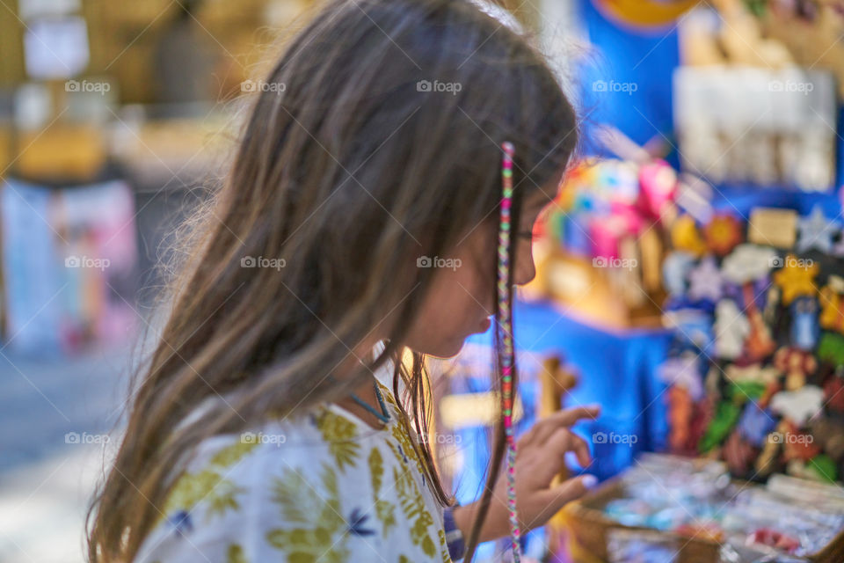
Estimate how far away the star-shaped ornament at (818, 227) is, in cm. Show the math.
Edge pixels: (817, 207), (817, 250)
True size ≈ 4.3 cm
Size in pixels = 250 - 207 = 43 px
Focal length ≈ 2470 px
Depth = focal length × true size / size in pixels = 2470 × 4.3 / 43 = 247.0 cm
